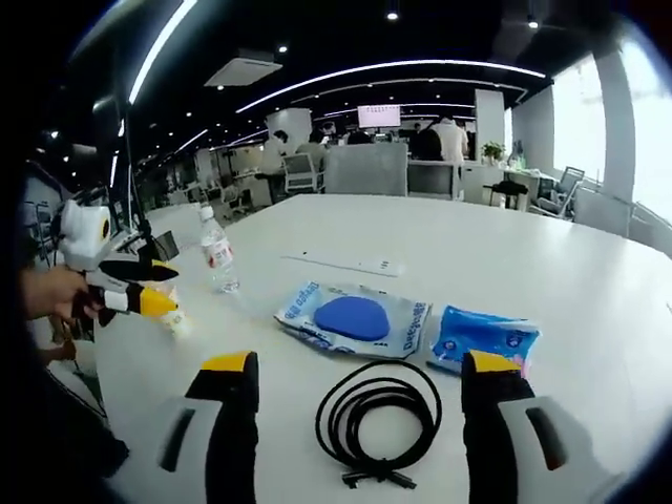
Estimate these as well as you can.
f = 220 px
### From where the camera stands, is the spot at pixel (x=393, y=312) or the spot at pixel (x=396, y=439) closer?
The spot at pixel (x=396, y=439)

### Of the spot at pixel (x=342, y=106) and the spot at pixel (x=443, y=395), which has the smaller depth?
The spot at pixel (x=443, y=395)

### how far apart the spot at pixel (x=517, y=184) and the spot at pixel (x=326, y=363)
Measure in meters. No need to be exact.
Roughly 2.82 m

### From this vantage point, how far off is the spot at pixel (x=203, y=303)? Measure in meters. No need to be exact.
Roughly 0.39 m

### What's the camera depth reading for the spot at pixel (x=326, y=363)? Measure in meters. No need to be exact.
Roughly 0.27 m

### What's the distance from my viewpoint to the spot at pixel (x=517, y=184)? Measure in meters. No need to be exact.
Roughly 2.00 m

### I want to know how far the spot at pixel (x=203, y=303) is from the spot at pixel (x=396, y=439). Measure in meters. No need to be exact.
Roughly 0.44 m

